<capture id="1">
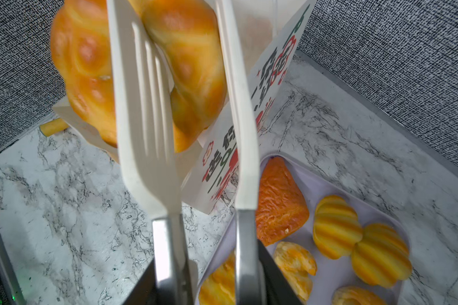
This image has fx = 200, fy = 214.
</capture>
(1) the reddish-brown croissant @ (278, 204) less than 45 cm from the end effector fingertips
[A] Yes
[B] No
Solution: A
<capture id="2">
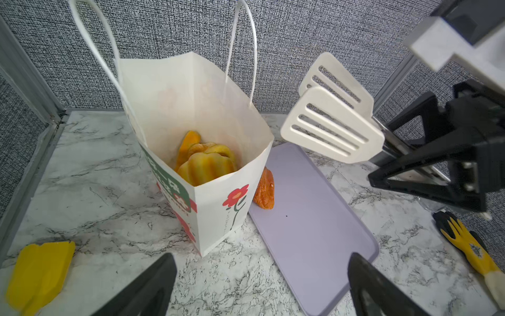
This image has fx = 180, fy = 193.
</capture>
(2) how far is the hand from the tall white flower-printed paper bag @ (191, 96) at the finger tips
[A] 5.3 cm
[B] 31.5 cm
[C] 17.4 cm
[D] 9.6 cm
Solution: B
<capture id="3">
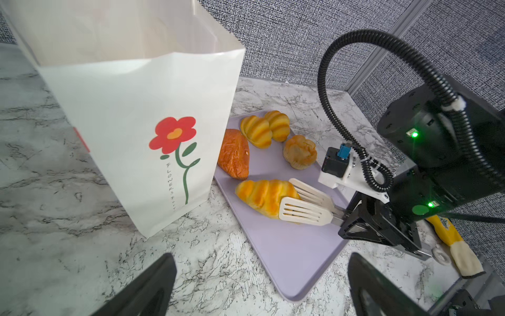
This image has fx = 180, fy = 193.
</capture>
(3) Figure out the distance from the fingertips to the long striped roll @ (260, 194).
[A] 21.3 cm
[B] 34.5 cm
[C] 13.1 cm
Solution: A
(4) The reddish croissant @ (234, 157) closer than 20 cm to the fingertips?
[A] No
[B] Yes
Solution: A
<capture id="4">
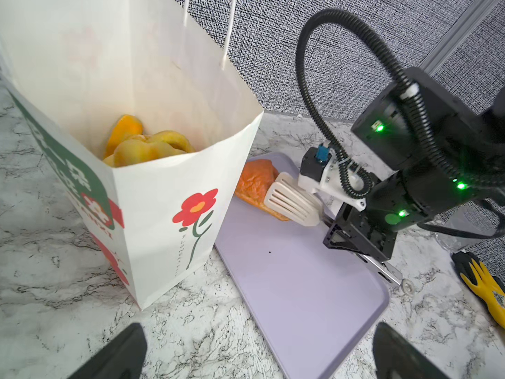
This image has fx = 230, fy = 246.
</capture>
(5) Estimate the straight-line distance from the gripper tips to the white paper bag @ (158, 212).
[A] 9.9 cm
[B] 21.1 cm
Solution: A
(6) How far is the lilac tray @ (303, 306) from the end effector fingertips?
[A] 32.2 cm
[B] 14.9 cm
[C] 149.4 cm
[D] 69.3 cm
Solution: A
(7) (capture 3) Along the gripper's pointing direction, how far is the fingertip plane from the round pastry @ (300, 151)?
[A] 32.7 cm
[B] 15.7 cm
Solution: A
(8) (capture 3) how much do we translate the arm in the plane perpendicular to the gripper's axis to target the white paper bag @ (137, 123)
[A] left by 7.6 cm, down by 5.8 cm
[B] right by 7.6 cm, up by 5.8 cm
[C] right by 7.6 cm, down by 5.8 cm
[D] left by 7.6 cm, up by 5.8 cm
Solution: D
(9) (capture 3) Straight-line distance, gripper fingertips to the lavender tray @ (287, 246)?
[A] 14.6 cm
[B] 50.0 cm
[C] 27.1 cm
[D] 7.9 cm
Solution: C
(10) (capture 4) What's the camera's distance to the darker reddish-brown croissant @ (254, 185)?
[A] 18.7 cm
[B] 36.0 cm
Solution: B
